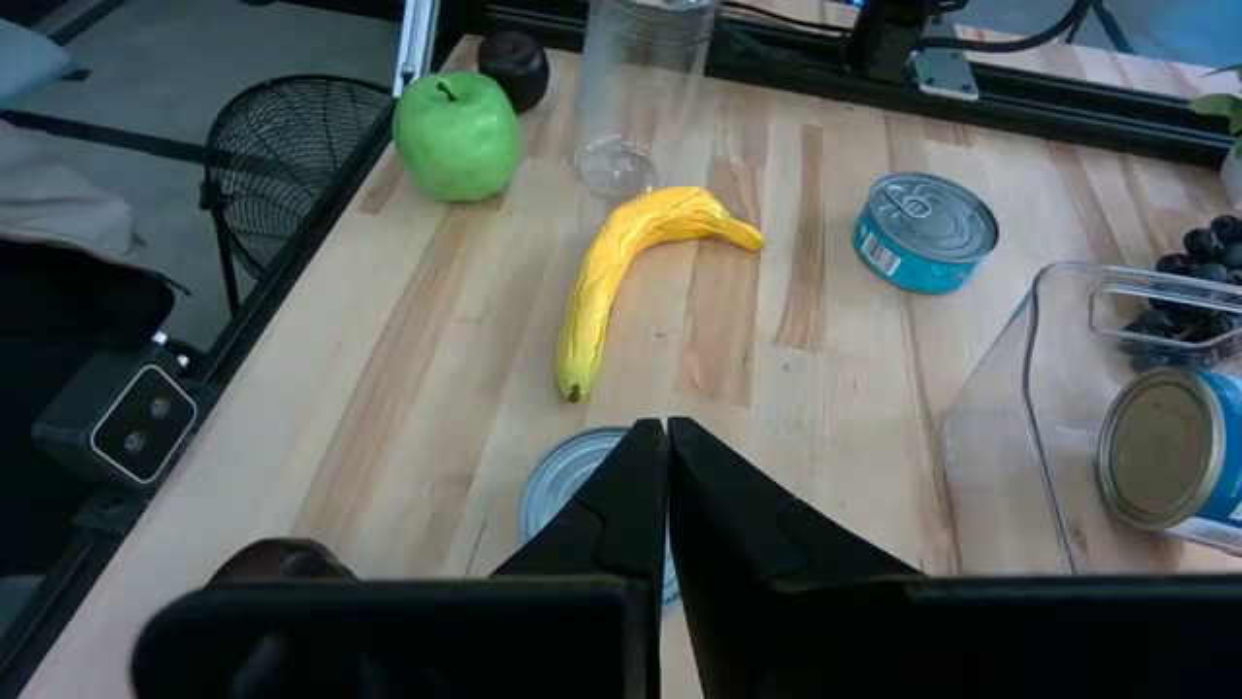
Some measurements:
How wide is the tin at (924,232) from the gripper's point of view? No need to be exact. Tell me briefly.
Around 8 cm across.

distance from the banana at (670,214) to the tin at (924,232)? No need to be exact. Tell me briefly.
Estimated: 16 cm.

